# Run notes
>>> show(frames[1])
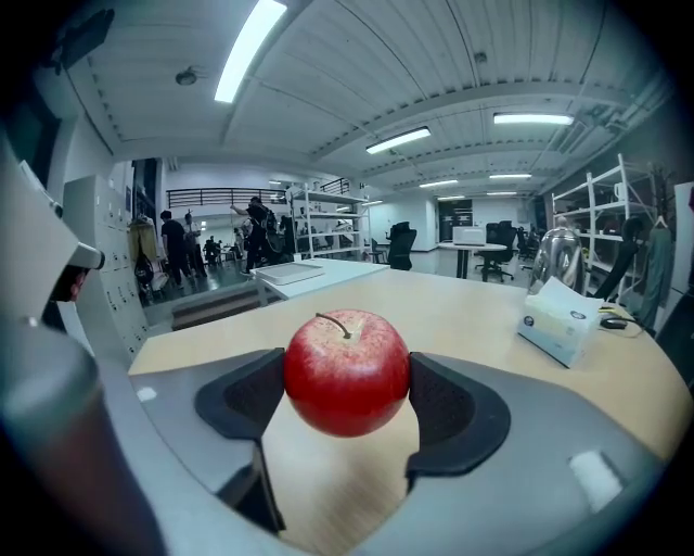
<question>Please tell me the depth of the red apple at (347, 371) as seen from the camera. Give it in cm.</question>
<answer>7 centimeters</answer>
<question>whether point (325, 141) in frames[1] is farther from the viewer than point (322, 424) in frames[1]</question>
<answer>Yes</answer>
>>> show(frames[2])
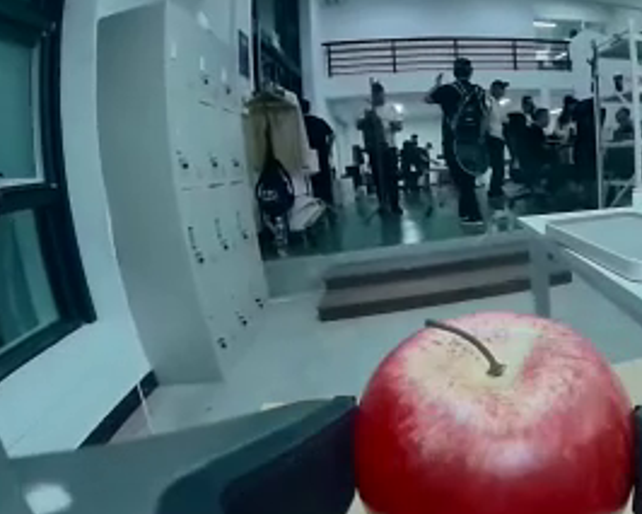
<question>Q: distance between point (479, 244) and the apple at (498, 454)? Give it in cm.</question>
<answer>297 centimeters</answer>
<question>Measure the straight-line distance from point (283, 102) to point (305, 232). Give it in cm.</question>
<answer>120 centimeters</answer>
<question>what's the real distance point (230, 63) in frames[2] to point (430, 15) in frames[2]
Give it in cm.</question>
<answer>378 centimeters</answer>
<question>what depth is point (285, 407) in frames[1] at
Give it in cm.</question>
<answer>17 centimeters</answer>
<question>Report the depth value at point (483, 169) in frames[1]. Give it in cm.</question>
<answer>342 centimeters</answer>
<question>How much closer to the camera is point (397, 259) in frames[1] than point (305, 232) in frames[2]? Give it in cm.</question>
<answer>130 centimeters</answer>
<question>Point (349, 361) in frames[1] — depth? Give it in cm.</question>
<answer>7 centimeters</answer>
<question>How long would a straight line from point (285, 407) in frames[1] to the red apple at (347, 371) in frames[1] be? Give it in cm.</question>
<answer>18 centimeters</answer>
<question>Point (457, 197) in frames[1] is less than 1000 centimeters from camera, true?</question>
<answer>Yes</answer>
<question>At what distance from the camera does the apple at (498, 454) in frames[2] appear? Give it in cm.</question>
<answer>6 centimeters</answer>
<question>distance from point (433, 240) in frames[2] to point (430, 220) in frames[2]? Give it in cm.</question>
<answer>78 centimeters</answer>
